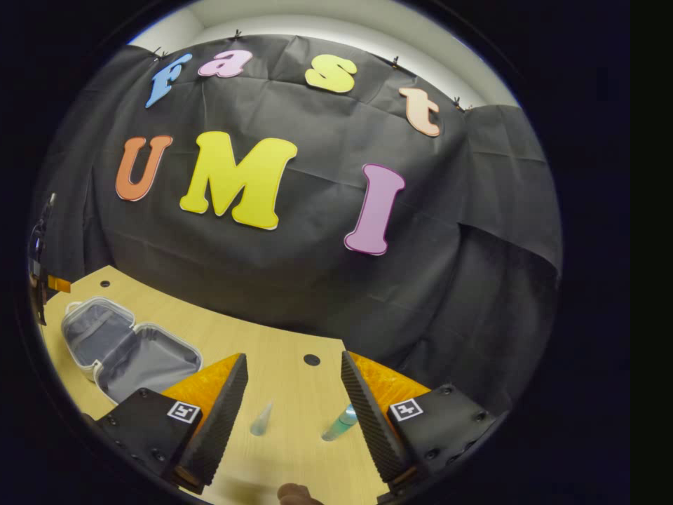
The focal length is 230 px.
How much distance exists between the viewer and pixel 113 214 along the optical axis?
0.543 metres

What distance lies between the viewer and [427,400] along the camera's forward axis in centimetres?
6.8

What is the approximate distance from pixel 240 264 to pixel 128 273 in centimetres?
56.4

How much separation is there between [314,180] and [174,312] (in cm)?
66.7

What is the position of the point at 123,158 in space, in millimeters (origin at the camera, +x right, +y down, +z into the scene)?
(-873, -484, 509)

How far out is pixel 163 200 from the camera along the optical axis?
0.586 m

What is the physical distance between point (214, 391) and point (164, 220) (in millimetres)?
781

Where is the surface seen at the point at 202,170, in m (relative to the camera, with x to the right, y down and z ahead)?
(-0.424, -0.315, 0.576)

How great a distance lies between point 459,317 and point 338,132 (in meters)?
0.926

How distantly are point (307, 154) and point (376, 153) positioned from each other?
0.235 m

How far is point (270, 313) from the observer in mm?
720

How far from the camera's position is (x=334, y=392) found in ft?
1.617

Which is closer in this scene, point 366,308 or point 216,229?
point 216,229

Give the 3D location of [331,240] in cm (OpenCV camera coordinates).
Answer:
(-1.6, -4.3, 68.8)

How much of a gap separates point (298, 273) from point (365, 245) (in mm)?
240

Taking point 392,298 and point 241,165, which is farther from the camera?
point 392,298

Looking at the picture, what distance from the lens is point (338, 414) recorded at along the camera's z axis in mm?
410

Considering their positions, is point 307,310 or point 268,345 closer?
point 268,345

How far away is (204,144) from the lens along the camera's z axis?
1.824 ft

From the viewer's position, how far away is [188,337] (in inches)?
19.01

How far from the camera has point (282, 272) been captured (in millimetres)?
680
